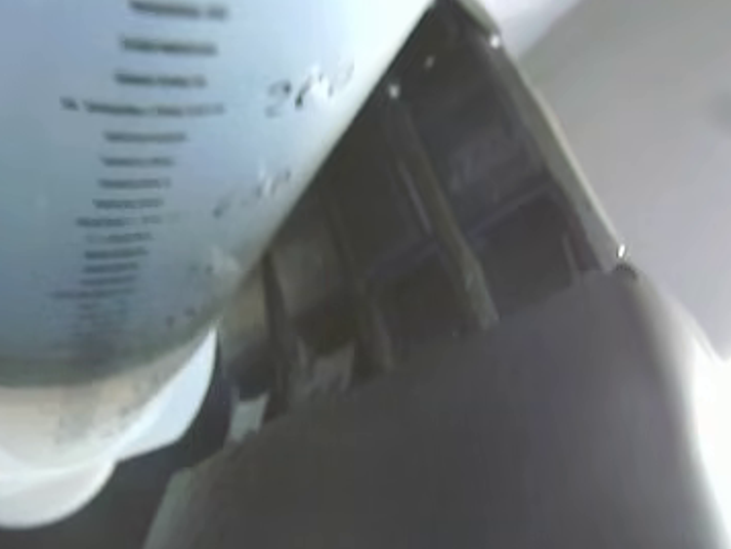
Query: Next, the distance between the point at (x=691, y=209) and the point at (x=621, y=107). (in cm) No need to be exact.
Result: Approximately 10cm.
Query: What's the distance from my viewpoint to the point at (x=580, y=130)? (in cm) No need to be exact.
Result: Depth: 56cm.
Query: Work out how far the point at (x=615, y=1) is from the camera's viewpoint. (in cm) No need to be exact.
Result: I'd estimate 50cm.
Query: What's the depth of the point at (x=691, y=209) in this frame? (in cm) No need to be exact.
Result: Roughly 55cm.
Query: How far back from the lens is the point at (x=656, y=187)? (in cm) No need to be exact.
Result: Roughly 55cm from the viewpoint.
Query: Distance of the point at (x=682, y=257) from the lens? (in cm) No need to be exact.
Result: The camera is 57cm from the point at (x=682, y=257).
Query: How far is the point at (x=666, y=138) away from the point at (x=682, y=257)? (in cm) No need to be exact.
Result: The distance is about 10cm.
Query: From the viewpoint of this shot, is the point at (x=666, y=138) under 89cm away?
Result: yes
